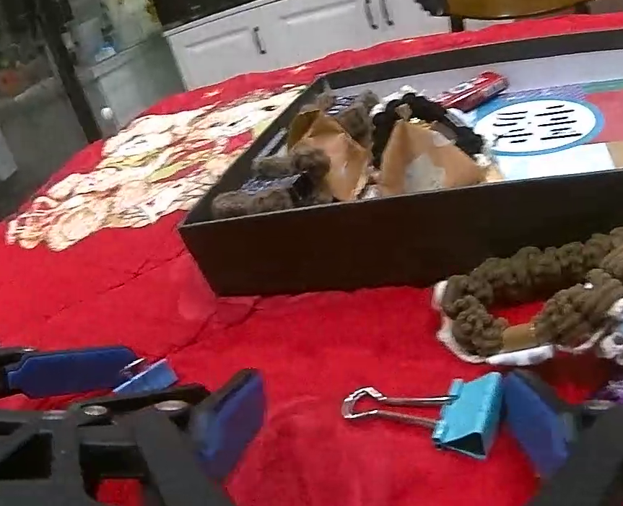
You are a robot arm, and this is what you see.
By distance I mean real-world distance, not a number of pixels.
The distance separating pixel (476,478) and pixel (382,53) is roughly 52.5 cm.
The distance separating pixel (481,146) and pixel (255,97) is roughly 35.9 cm.
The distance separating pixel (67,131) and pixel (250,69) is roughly 74.6 cm.
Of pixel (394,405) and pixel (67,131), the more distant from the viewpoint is pixel (67,131).
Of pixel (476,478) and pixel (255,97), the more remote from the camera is pixel (255,97).
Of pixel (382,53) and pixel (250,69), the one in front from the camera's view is pixel (382,53).
